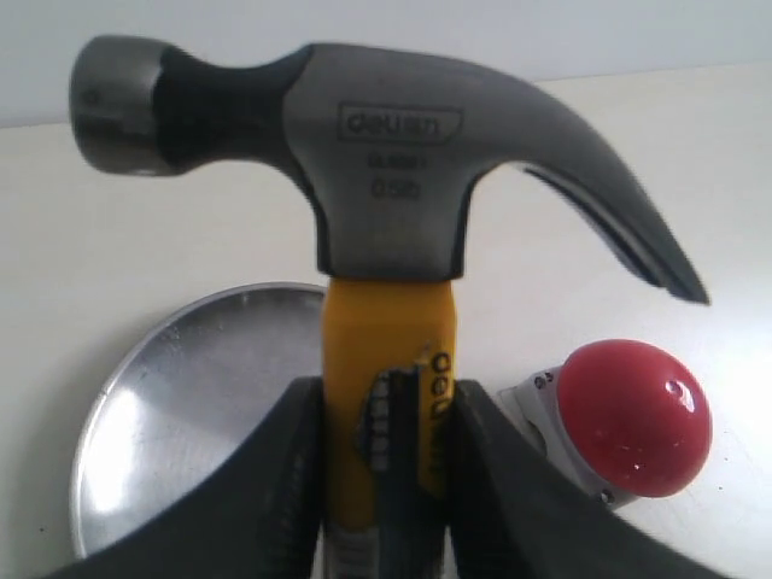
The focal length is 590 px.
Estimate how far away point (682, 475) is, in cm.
32.4
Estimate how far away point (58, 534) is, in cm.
26.2
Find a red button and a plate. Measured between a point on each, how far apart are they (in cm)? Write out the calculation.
Red button: at (633, 407), depth ≈ 31.8 cm
Plate: at (199, 382), depth ≈ 31.1 cm
Difference in the image plane ≈ 22.9 cm
Depth difference = 31.8 - 31.1 = 0.7 cm
Distance = √(difference in the image plane² + depth difference²) = √(22.9² + 0.7²) = 22.9 cm
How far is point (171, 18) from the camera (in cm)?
35.9
